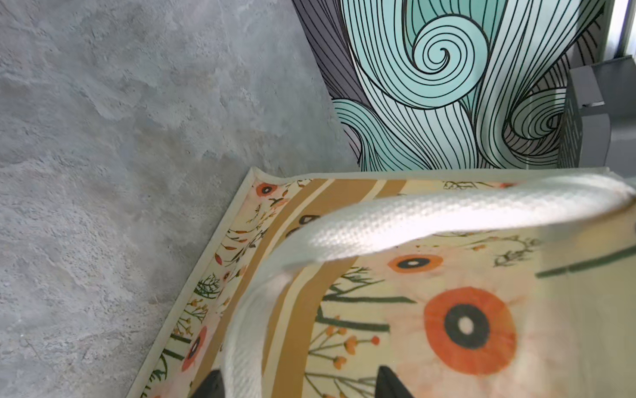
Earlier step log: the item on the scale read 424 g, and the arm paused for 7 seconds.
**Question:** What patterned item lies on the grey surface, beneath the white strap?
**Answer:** A floral bag or cloth-like item

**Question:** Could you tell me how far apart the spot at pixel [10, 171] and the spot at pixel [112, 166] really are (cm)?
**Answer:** Approx. 6.0 cm.

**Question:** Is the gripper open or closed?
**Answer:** Open

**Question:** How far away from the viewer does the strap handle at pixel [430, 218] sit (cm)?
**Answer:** Approx. 9.3 cm.

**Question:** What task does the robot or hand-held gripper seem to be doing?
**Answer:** Handling a bag by its strap

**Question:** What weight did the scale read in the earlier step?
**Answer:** The scale read 424 g.

